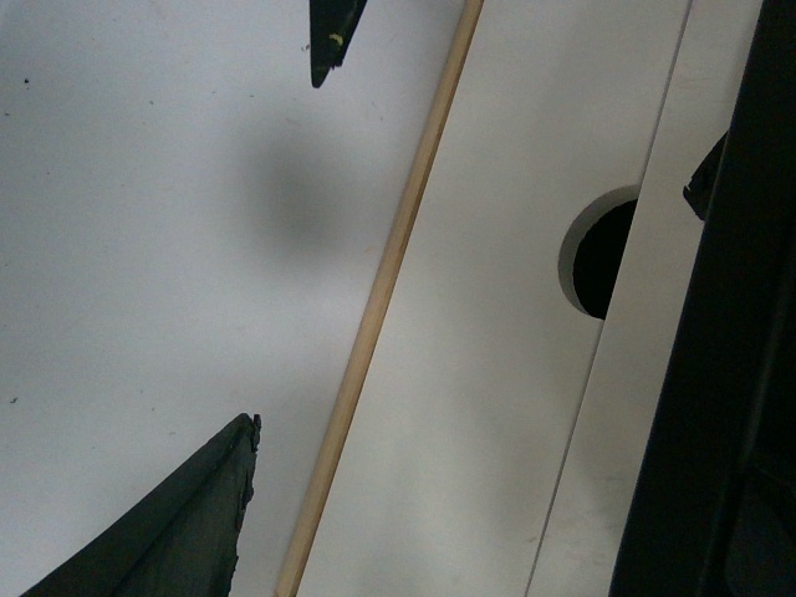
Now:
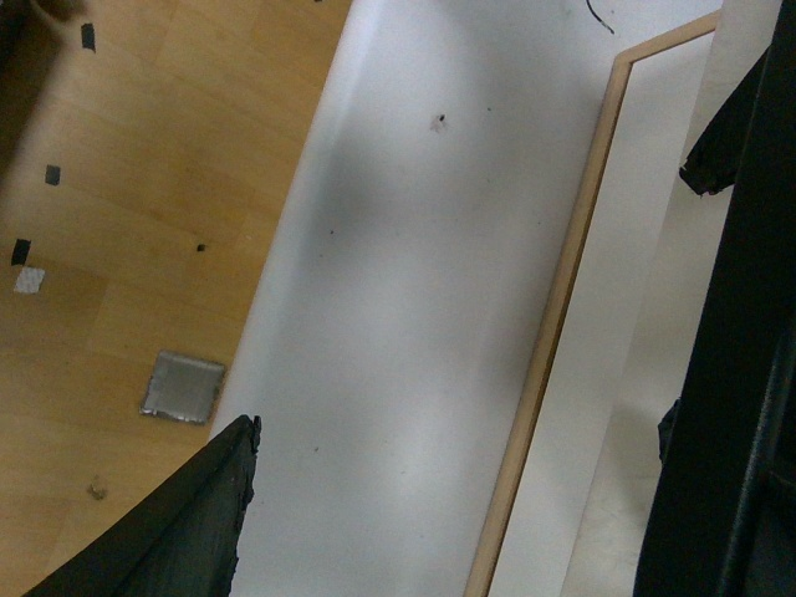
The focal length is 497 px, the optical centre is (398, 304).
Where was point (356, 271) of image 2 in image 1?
[84, 140]
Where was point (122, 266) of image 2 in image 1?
out of view
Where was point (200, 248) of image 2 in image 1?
hidden
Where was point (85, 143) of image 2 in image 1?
out of view
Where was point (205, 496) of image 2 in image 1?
on the gripper
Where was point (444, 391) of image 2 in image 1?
[242, 318]
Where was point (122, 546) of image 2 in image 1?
on the gripper
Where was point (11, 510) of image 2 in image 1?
out of view
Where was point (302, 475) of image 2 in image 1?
[3, 434]
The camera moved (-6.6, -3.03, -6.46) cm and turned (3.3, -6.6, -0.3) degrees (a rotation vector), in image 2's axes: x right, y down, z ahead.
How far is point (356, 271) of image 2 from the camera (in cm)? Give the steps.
In image 1: (84, 140)
Lens distortion: small
Without the rotation = (84, 140) rotated by (-3.3, 6.6, 0.3) degrees = (164, 179)
Parallax in x = 164 − 356 = -192 px
Pixels from centre = 164 − 398 = -234 px
Depth = (focal length × move right − pixels from centre × move ahead) / parallax = (497 × (-6.6) − (-234) × (-6.46)) / (-192) = (-3280.2 − 1511.64) / (-192) = -4791.84 / (-192) = 25.0 cm
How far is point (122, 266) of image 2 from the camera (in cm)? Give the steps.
In image 1: out of view, so can't triangulate
Estimated depth ≈ 86.0 cm
